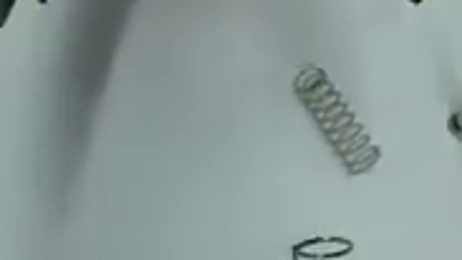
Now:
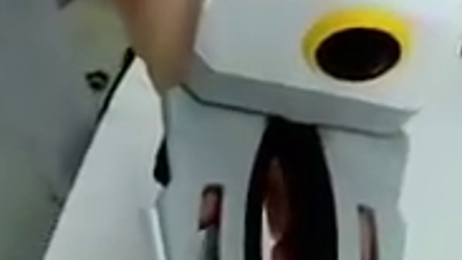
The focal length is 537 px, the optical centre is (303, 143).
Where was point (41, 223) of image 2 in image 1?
[1, 9]
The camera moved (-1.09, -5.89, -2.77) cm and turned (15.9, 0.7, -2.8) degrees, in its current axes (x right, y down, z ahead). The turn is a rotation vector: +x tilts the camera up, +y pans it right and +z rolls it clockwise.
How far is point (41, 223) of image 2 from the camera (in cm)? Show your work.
In image 1: (1, 9)
Lens distortion: too large to triangulate
Depth by eye ≈ 30.0 cm
